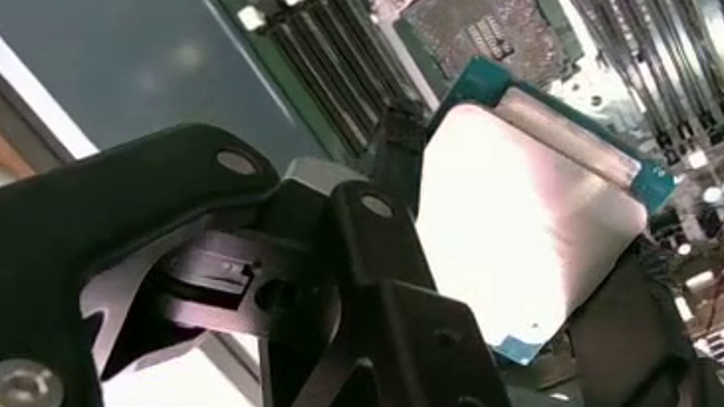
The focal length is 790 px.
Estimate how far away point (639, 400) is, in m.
0.128
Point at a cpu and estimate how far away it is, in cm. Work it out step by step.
Location: (524, 215)
Edge pixels: (423, 155), (606, 278)
Size in pixels = sqrt((606 - 423)**2 + (278 - 155)**2) = 220 px
Actual size ~ 4.2 cm
Distance = focal length * actual size / size in pixels = 790 * 4.2 / 220 = 15.1 cm
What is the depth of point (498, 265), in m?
0.148
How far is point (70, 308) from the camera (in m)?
0.073
